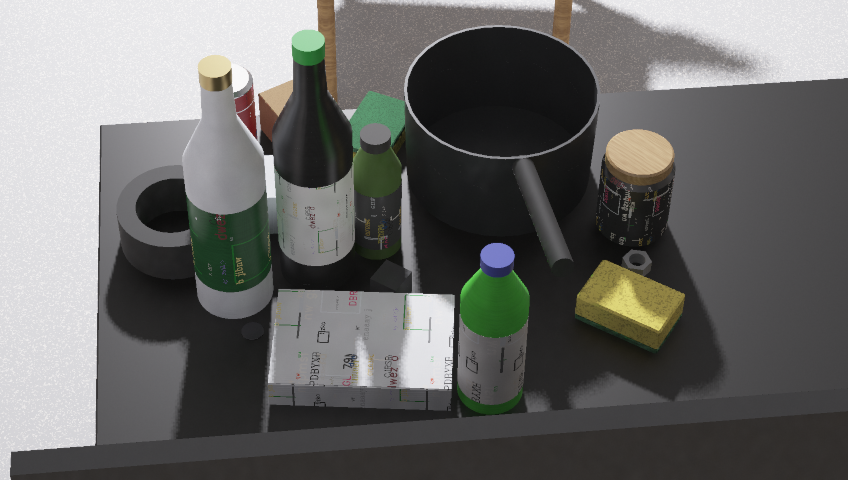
The physical length of the jar at column 635, row 188 comes to roughly 12cm.
Measured point to point, the bottle at column 314, row 176 and the jar at column 635, row 188 are 33cm apart.
The jar at column 635, row 188 is roughly 7cm across.
The width across the bottle at column 314, row 176 works out to 7cm.
To fit around the pot at column 502, row 116, the fingers should spread 19cm.
In the real scene, the nut at column 637, row 258 and the pot at column 502, row 116 are separated by 25cm, point to point.
